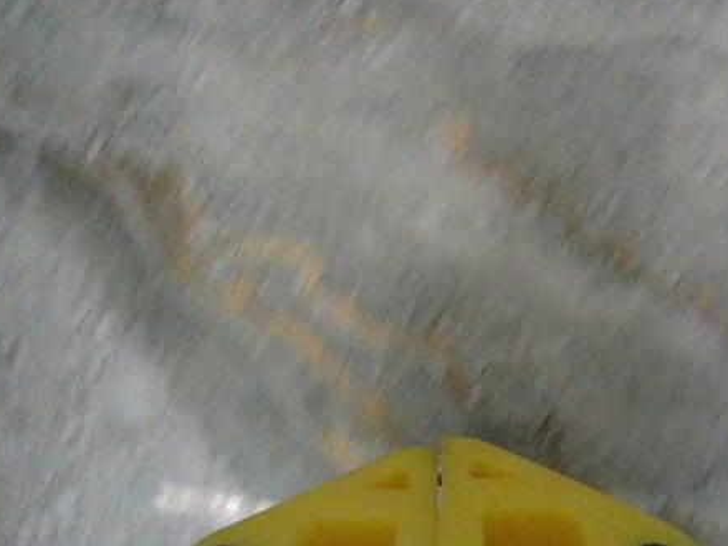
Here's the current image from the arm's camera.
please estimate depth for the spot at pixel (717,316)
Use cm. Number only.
8.7

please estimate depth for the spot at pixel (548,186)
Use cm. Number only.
8.9

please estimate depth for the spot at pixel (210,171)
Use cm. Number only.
10.4

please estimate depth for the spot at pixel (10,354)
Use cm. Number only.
12.3

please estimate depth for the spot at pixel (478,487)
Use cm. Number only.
7.7

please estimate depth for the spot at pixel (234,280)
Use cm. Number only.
10.7

